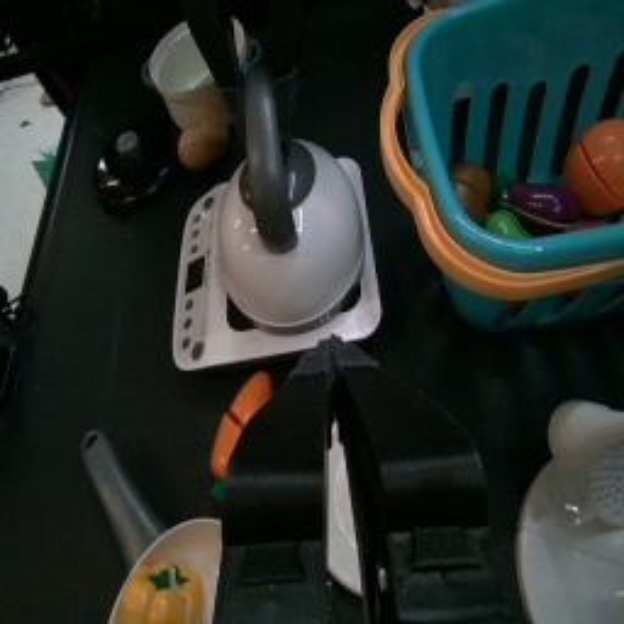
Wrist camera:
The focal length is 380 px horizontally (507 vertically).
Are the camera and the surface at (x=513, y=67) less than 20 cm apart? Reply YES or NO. NO.
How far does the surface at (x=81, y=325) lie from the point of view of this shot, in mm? I'd estimate 379 mm.
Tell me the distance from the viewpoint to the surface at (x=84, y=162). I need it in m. The camera is 0.491 m from the surface at (x=84, y=162).
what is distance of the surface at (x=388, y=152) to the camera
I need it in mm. Roughly 238 mm.
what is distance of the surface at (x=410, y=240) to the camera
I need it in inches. The depth is 14.0 in.
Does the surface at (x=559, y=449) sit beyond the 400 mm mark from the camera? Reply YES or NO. NO.
